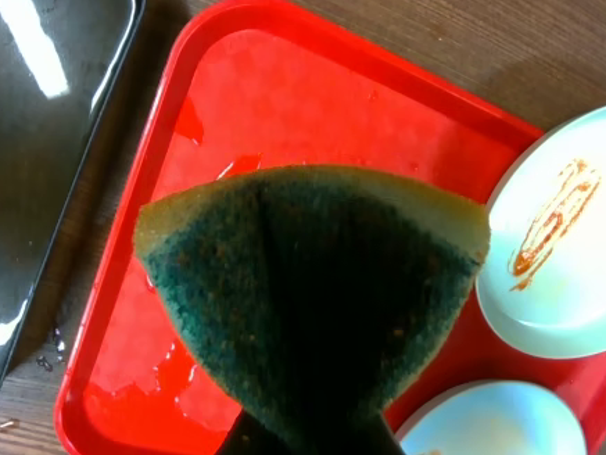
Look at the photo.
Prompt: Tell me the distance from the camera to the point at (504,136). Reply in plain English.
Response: The photo places the point at (504,136) at a depth of 27.9 centimetres.

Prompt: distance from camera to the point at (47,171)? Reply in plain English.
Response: The camera is separated from the point at (47,171) by 24.1 centimetres.

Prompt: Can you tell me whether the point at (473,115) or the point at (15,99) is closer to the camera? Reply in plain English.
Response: Of the point at (473,115) and the point at (15,99), nearest the camera position is the point at (15,99).

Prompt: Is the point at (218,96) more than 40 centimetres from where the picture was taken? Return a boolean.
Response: false

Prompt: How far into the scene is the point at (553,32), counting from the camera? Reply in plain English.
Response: The estimated depth of the point at (553,32) from the camera is 27.4 centimetres.

